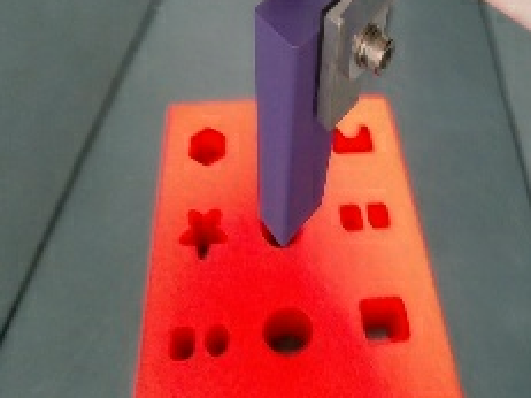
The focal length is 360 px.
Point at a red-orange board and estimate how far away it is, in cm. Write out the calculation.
Position in the image: (341, 327)
Edge pixels: (149, 275), (427, 266)
Size in pixels = sqrt((427 - 149)^2 + (275 - 266)^2) = 278 px
Real size ≈ 22.6 cm
Depth = focal length * real size / size in pixels = 360 * 22.6 / 278 = 29.3 cm
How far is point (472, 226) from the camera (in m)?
0.38
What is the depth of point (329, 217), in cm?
31.6
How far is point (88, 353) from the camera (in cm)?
30.1
